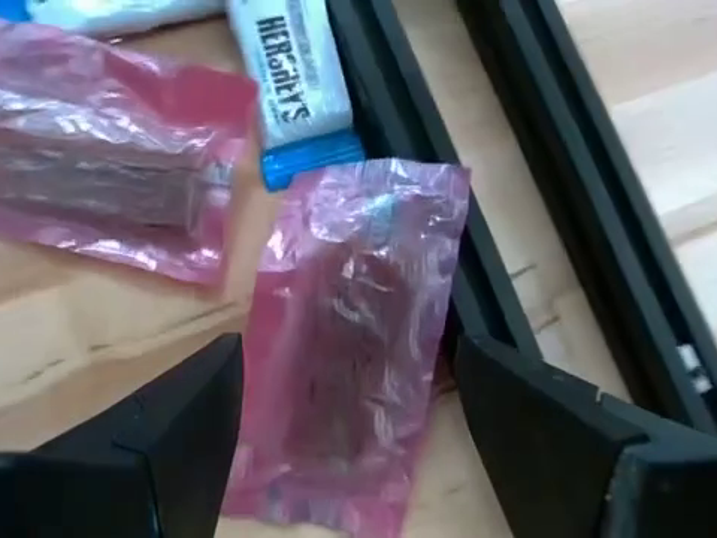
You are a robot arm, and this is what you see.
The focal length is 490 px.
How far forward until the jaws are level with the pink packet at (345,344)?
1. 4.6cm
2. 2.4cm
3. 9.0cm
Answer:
2. 2.4cm
